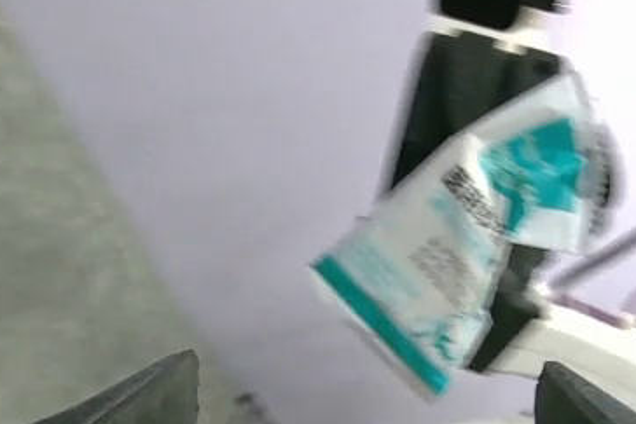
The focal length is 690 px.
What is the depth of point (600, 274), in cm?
86.3
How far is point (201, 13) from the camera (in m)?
0.74
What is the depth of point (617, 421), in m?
0.10
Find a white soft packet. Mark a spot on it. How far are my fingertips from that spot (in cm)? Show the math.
Where the fingertips would meet: at (363, 371), depth ≈ 14.9 cm
White soft packet: at (414, 269), depth ≈ 20.5 cm
Forward = object depth - fingertip depth = 20.5 - 14.9 = 5.6 cm
Right of the fingertips ≈ 1.3 cm
Down from the fingertips ≈ -2.4 cm
Straight-line distance = √(forward² + right² + down²) = √(5.6² + 1.3² + (-2.4)²) = 6.2 cm
